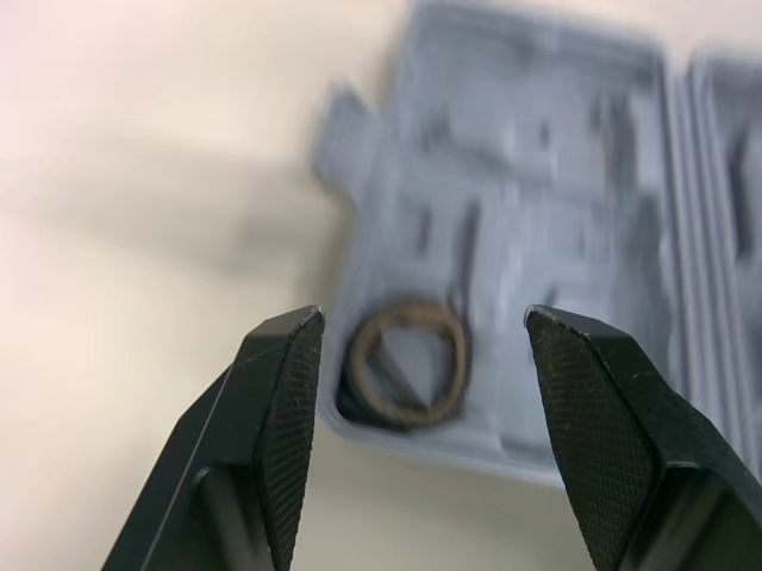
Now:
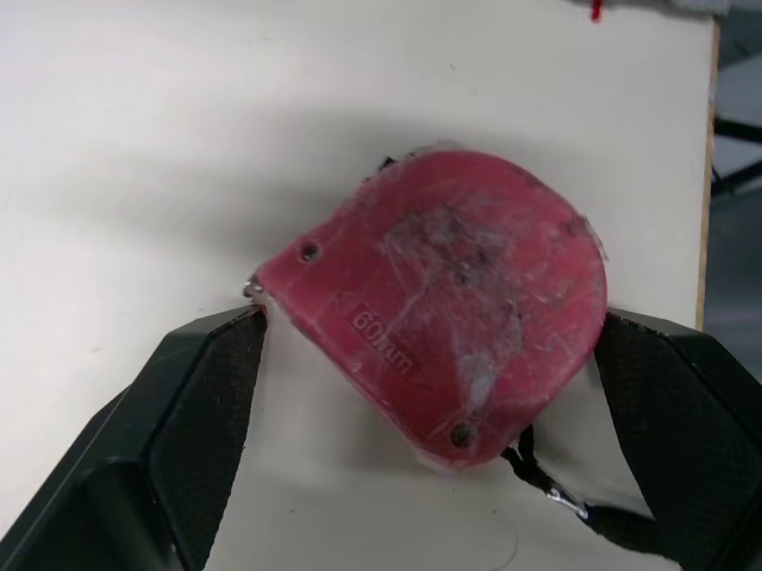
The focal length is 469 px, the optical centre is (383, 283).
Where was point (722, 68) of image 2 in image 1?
out of view
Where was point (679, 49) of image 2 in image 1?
out of view
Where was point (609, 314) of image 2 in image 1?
on the gripper
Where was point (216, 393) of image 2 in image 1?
on the gripper
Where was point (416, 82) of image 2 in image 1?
out of view
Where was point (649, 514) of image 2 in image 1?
on the gripper
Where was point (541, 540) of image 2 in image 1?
out of view
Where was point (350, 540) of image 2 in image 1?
out of view
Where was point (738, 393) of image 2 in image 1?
on the gripper
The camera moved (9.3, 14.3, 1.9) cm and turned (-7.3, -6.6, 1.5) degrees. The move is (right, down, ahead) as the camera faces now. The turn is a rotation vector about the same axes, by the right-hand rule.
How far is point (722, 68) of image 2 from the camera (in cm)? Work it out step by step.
Match in image 1: out of view, so can't triangulate
Depth ≈ 12.4 cm
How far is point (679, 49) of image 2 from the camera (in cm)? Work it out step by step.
Match in image 1: out of view, so can't triangulate
Depth ≈ 12.6 cm
